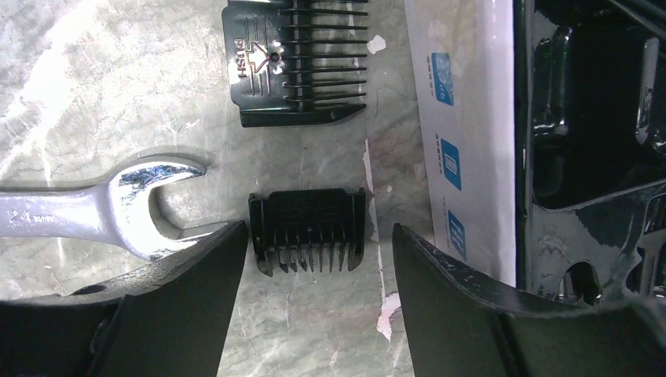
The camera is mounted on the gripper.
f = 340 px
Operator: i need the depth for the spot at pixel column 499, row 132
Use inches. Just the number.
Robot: 3.3
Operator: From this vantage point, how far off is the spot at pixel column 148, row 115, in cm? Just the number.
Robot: 13.1
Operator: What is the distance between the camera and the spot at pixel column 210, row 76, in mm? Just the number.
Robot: 128
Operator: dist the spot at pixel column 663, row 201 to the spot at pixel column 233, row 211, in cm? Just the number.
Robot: 15.7
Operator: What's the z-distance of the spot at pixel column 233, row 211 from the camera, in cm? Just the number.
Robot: 15.0
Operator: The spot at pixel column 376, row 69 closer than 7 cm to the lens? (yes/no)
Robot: No.
